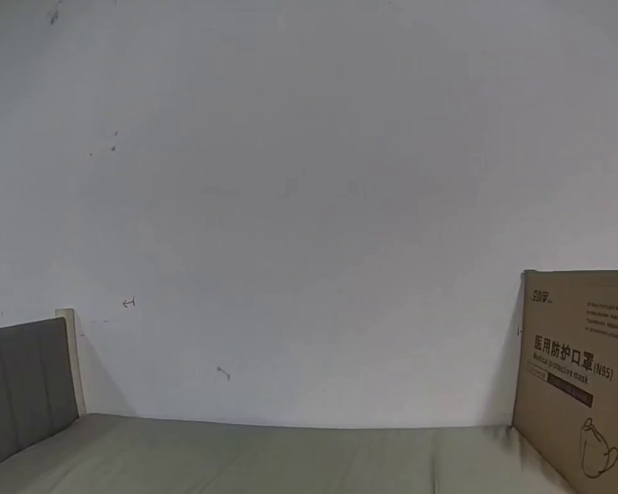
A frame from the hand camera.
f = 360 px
Query: What's the distance from my viewpoint to the spot at x=163, y=339? Tell me briefly.
Result: That's 42.0 inches.
Query: For the log: distance between the spot at x=69, y=196 and the spot at x=356, y=91? Tell me briefly.
Result: Around 41.5 inches.
Query: Along the viewing direction, how far away is the spot at x=64, y=271? Tell me briefly.
Result: That's 44.5 inches.
Query: Out of the spot at x=69, y=196 and the spot at x=82, y=421, which is closer in? Tell me briefly.
Result: Closer: the spot at x=82, y=421
Query: Tell me how far into the scene the spot at x=50, y=315 sits, measured from the camera. Tell me briefly.
Result: The depth is 44.3 inches.
Query: Can you tell how far the spot at x=356, y=91 is from the camera? Tell me briefly.
Result: Depth: 42.3 inches.
Query: How far into the scene is the spot at x=249, y=310, counting from the camera? Tell me briefly.
Result: I'd say 41.2 inches.
